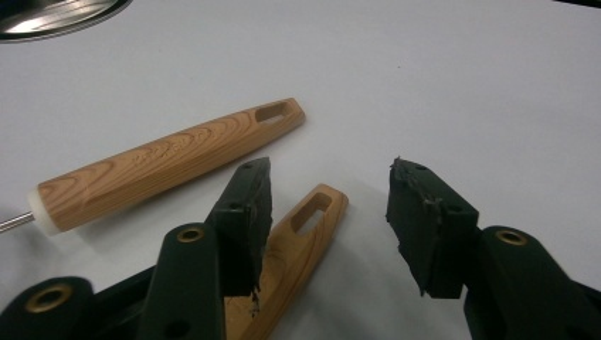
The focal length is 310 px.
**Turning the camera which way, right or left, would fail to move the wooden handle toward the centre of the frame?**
right

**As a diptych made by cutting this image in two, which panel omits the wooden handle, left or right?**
right

